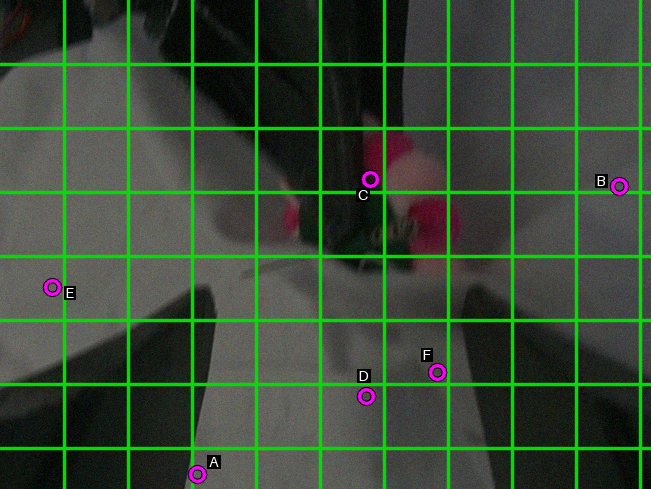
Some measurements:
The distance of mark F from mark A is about 143 millimeters.
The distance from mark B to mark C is 75 millimeters.
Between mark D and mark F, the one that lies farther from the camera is mark D.
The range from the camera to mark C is 150 millimeters.
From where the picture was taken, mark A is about 255 millimeters away.
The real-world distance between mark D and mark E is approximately 222 millimeters.
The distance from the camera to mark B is 157 millimeters.
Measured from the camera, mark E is 333 millimeters away.
